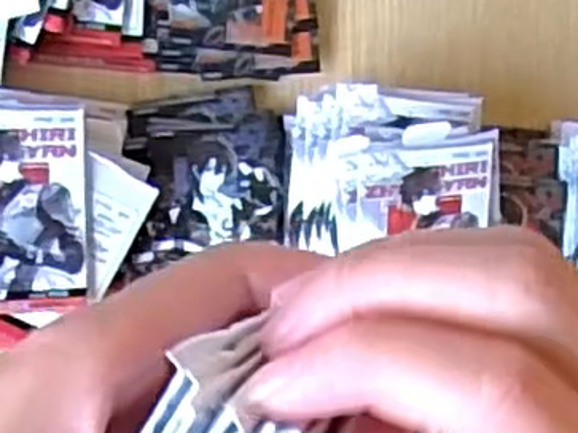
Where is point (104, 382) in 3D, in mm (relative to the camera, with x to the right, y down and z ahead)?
(-39, 35, 217)

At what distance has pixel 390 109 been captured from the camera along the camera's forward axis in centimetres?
55.6

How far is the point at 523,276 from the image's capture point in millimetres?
181

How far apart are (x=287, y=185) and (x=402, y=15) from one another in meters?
0.125

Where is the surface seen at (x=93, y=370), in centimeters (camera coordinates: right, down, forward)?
(-4.1, 3.2, 21.7)

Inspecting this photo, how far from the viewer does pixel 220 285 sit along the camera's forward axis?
0.242m

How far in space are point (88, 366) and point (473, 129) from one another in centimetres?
38.6

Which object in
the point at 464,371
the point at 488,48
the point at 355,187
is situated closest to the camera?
the point at 464,371

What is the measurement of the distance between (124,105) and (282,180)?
98mm

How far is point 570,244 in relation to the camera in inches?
23.51

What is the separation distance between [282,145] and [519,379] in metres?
0.426

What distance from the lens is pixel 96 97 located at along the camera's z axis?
0.578m

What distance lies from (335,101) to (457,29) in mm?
107

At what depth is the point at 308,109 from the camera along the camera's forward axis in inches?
22.48

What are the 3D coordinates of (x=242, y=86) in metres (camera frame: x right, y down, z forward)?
(-0.027, -0.074, 0.594)

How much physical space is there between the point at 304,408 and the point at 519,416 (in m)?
0.038

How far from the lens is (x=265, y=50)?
0.591 metres

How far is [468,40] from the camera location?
0.622 meters

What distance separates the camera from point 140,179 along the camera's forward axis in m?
0.551

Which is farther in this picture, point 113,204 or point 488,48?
point 488,48

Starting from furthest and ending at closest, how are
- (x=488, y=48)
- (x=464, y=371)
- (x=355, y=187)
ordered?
(x=488, y=48) > (x=355, y=187) > (x=464, y=371)

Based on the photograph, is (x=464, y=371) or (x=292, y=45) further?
(x=292, y=45)
